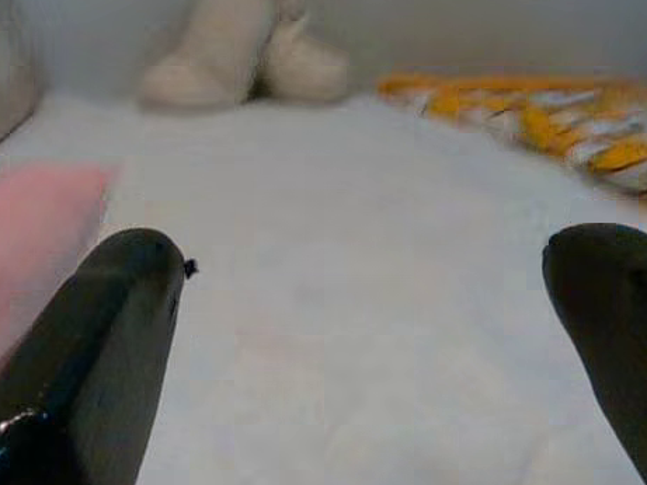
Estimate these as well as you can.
- Quick one: depth of the spot at x=514, y=457? Report lengths in mm. Write numbers in words.
- three hundred eighty millimetres
- How much larger is the depth of the spot at x=497, y=135 than that of the spot at x=382, y=275? Report lengths in mm. Write numbers in words.
- four hundred seventy-three millimetres
- Tell me which of the spot at x=89, y=314 and the spot at x=512, y=390 is more distant from the lens.
- the spot at x=512, y=390
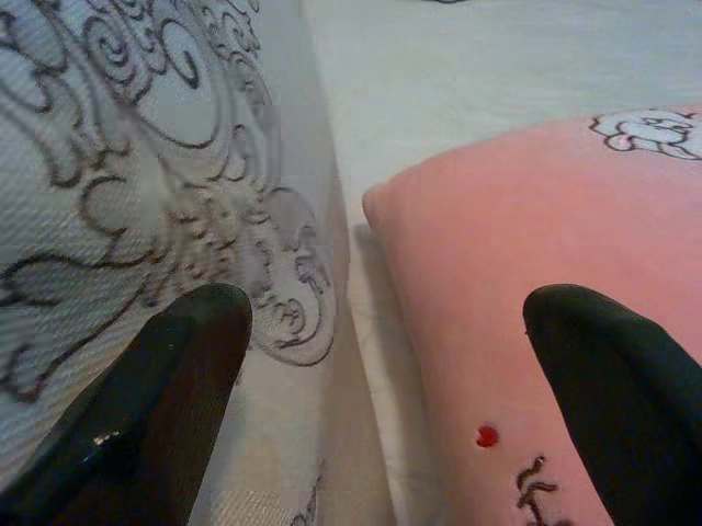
- Quick one: depth of the spot at x=268, y=345? Report lengths in mm. Write numbers in words.
- one hundred fifty-nine millimetres
- How much larger is the depth of the pink pillow at x=527, y=273 than that of the spot at x=129, y=93? Report lengths in mm. Write numbers in words.
- one hundred two millimetres
- Tell me which of the spot at x=112, y=144 and the spot at x=214, y=90 is more distant from the lens.
- the spot at x=214, y=90
